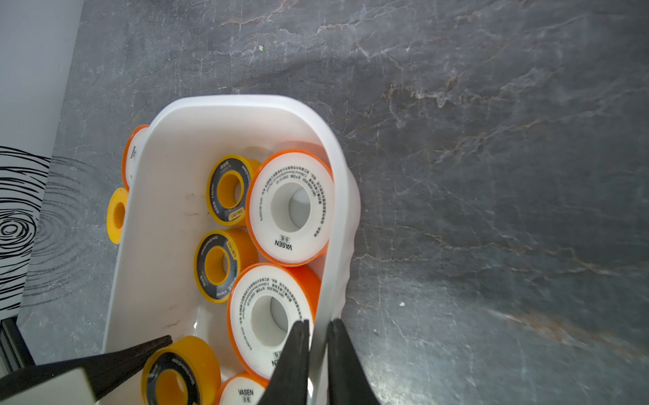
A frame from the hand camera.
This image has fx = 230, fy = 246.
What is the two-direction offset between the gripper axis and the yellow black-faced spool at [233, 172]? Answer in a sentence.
You'd move 0.07 m to the left and 0.03 m up.
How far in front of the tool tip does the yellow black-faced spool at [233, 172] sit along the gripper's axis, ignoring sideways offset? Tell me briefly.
The yellow black-faced spool at [233, 172]: 0.11 m.
